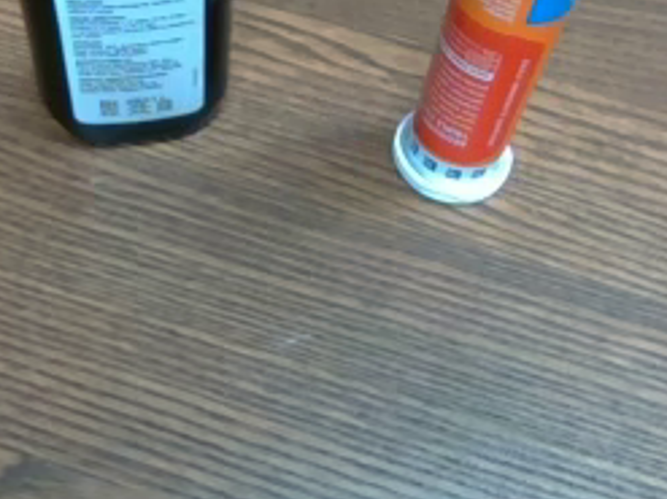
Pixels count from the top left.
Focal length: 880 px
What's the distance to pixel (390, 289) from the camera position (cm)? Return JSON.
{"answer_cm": 23.1}
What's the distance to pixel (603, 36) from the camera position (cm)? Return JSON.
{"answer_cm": 29.6}
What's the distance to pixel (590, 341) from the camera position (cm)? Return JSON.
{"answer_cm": 23.0}
